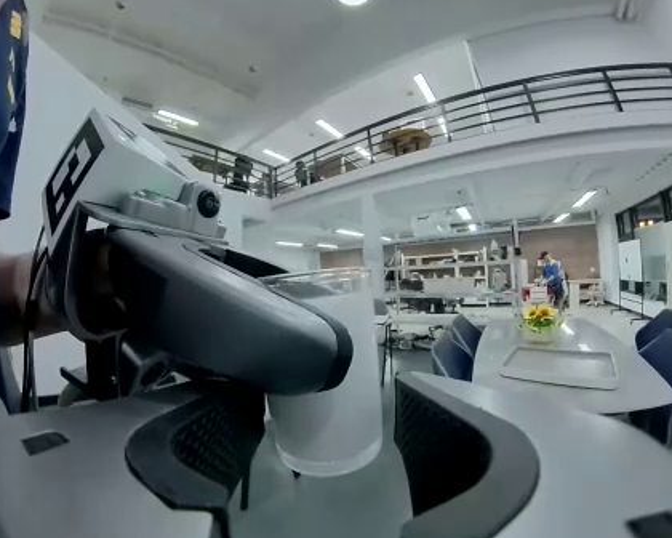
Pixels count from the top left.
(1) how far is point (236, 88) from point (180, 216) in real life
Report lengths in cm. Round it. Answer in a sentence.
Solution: Measured point to point, point (180, 216) and point (236, 88) are 665 cm apart.
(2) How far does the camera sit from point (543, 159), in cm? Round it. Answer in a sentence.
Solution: The camera sees point (543, 159) at a depth of 232 cm.
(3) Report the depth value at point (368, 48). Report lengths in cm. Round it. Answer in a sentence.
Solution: Point (368, 48) sits 358 cm from the camera.
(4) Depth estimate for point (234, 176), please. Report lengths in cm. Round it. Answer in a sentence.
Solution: In this image, the depth of point (234, 176) is roughly 475 cm.
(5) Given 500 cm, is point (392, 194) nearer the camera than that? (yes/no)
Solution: Yes.
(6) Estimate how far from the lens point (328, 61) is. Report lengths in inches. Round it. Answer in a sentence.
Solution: Point (328, 61) appears at a camera distance of 157 in.
